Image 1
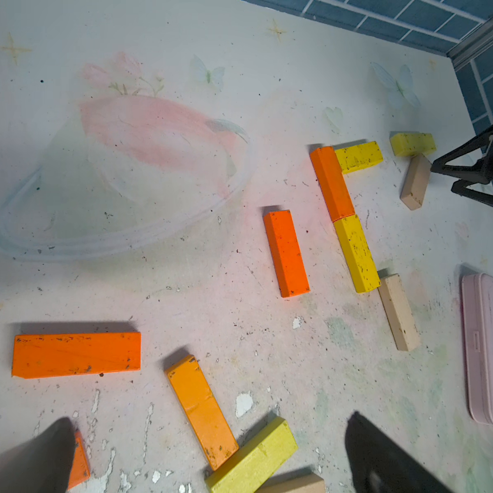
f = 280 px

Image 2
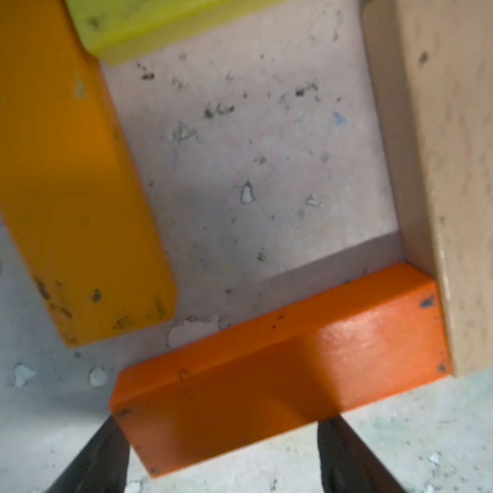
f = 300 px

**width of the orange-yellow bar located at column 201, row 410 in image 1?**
Roughly 2.8 cm.

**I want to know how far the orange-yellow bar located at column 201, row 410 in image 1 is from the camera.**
Roughly 23.8 cm.

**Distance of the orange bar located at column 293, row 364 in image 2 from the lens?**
Roughly 7.8 cm.

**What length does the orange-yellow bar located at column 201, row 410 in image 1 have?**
Roughly 8.9 cm.

